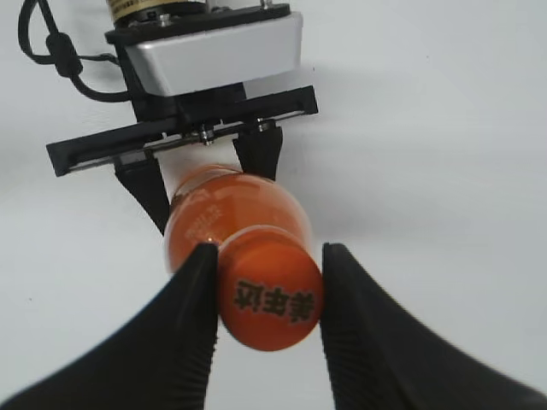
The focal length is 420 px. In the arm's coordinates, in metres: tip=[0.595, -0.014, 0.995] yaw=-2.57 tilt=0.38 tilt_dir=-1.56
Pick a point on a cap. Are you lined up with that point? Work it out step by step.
Cap: at (269, 297)
Going straight down, the gripper lands at: (271, 277)
Error right in the image: about -0.003 m
Error up in the image: about -0.001 m
Image right, in the arm's axes = (cos(yaw), sin(yaw)) = (cos(-2.57), sin(-2.57)) = (-0.841, -0.541)
Image up, in the arm's axes = (-sin(yaw), cos(yaw)) = (0.541, -0.841)
Move = error right * image right + error up * image up = -0.003 * (-0.841, -0.541) + (-0.001) * (0.541, -0.841) = (0.002, 0.002) m
New position = tip + move = (0.595, -0.014) + (0.002, 0.002) = (0.597, -0.012) m
Distance to move = sqrt(0.002^2 + 0.002^2) = 0.003 m
Lined up (within 0.02 m)? 0.003 < 0.02, so yes
